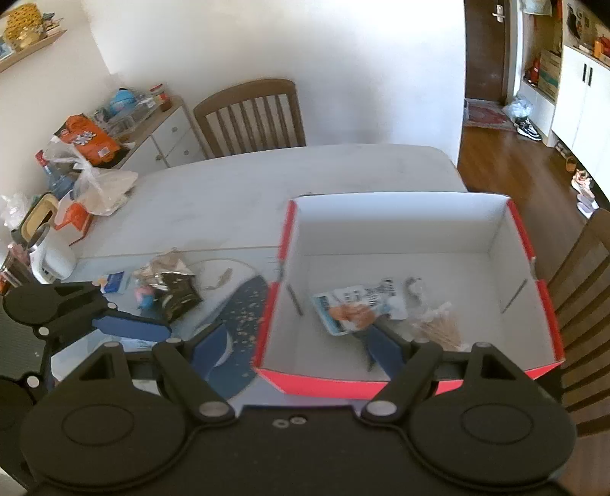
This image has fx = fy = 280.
Query: Need depth of the point at <455, 258> from the camera. [cm]
Result: 33.9 centimeters
Query: Need depth of the point at <387, 351> from the camera. [cm]
Result: 10.5 centimeters
Query: Need depth of the point at <479, 351> from the camera. [cm]
Result: 7.8 centimeters
Query: Need depth of the point at <321, 275> from the camera. [cm]
Result: 34.2 centimeters
Query: Need depth of the point at <299, 451> from the camera. [cm]
Result: 4.5 centimeters
Query: Need depth of the point at <269, 454> from the camera. [cm]
Result: 4.4 centimeters
